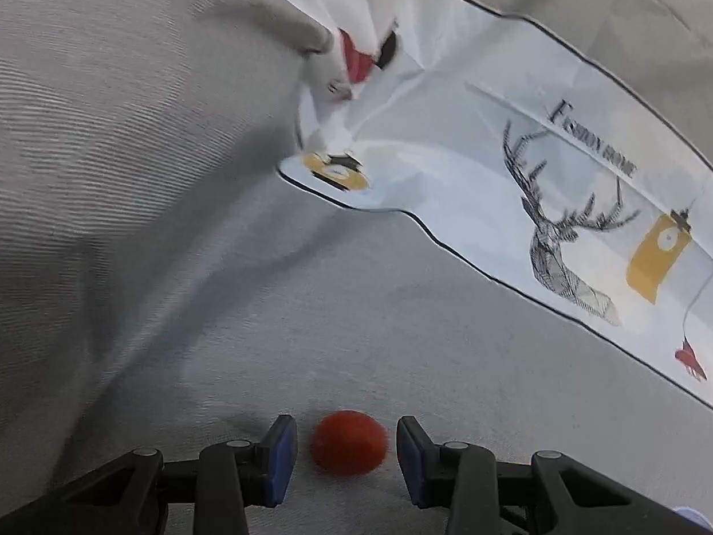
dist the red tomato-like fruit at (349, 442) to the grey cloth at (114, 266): 0.120m
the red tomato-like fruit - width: 0.034m
